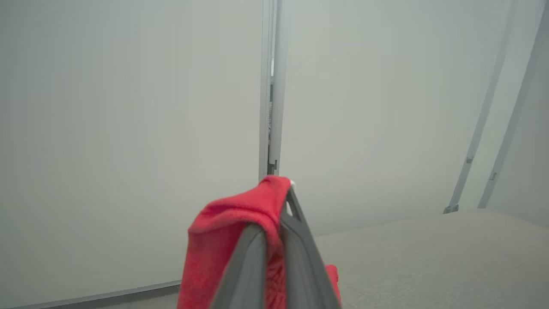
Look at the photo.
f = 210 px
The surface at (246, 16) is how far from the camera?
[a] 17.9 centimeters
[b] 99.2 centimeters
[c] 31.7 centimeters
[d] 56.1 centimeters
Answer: [d]
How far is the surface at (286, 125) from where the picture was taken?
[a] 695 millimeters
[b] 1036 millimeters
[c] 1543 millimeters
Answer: [a]
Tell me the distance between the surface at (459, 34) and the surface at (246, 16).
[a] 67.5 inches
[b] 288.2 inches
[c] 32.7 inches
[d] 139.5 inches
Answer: [c]
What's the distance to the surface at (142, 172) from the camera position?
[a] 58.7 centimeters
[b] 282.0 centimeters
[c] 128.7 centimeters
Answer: [a]
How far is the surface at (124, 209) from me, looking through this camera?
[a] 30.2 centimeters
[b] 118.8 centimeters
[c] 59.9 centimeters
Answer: [c]
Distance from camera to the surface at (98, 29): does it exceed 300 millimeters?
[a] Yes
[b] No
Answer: [a]
